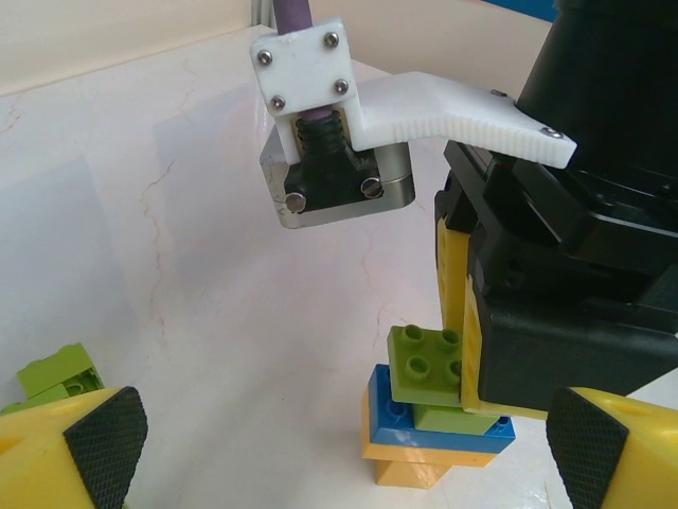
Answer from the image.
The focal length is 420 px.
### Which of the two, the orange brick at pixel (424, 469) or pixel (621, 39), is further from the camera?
The orange brick at pixel (424, 469)

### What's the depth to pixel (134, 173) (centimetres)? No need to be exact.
39 centimetres

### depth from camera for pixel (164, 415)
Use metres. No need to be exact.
0.24 metres

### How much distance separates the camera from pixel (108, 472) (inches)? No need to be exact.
3 inches

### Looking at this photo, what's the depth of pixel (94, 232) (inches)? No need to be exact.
13 inches

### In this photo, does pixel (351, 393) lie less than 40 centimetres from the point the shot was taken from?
Yes

